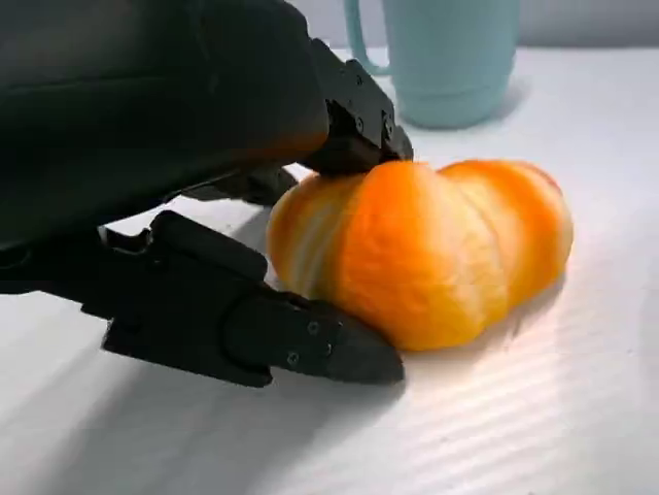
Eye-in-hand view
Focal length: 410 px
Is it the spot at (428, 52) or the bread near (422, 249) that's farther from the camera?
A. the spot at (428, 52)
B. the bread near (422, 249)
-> A
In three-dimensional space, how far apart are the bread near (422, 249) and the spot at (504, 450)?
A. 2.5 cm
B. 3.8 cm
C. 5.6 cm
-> C
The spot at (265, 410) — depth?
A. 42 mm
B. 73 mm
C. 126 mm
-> C
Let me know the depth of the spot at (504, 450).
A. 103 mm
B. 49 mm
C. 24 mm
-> A
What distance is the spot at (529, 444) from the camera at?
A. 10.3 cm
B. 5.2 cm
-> A
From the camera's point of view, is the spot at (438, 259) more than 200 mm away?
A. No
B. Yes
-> A
